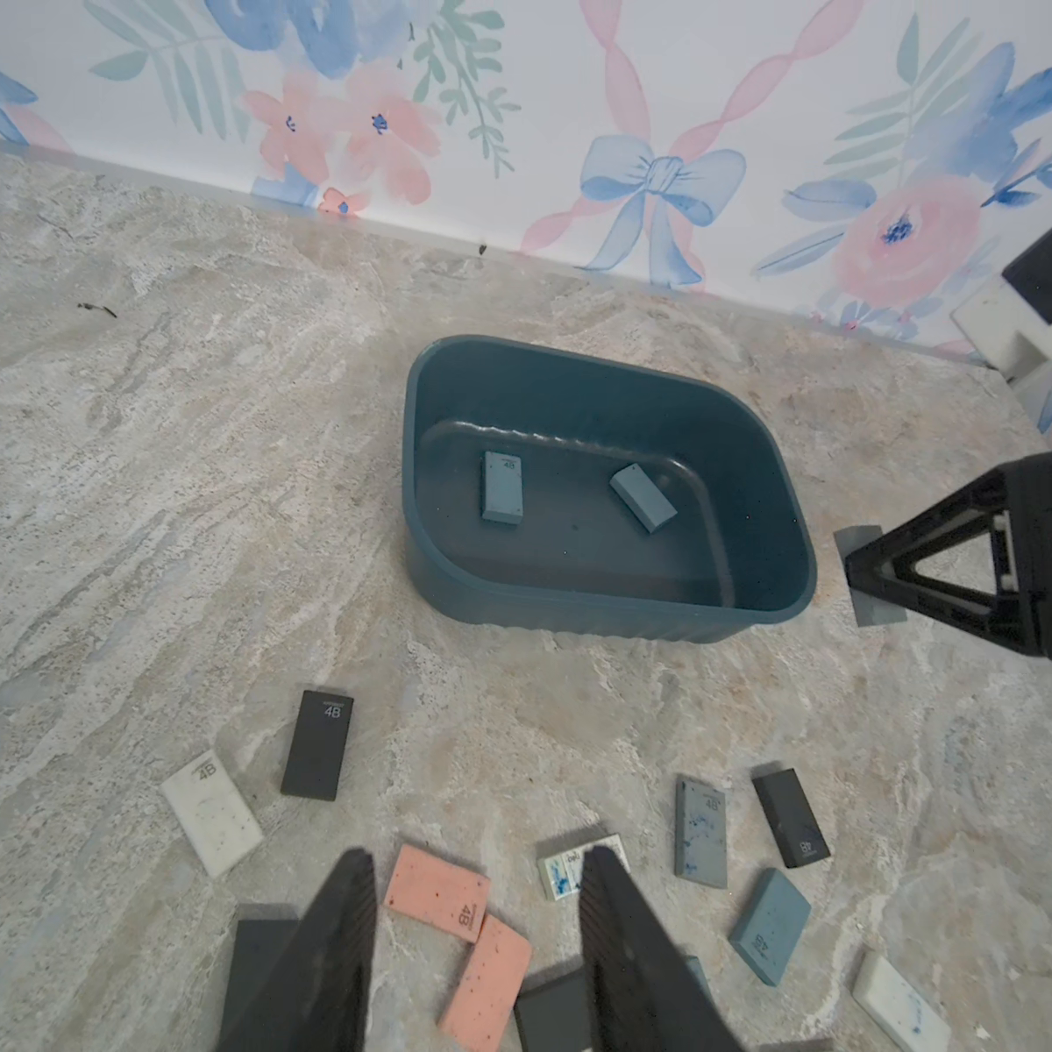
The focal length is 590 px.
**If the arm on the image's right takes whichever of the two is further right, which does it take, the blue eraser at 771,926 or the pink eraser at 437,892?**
the blue eraser

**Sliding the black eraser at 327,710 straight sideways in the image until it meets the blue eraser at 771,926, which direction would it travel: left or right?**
right

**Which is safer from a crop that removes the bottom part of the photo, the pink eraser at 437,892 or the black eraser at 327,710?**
the black eraser

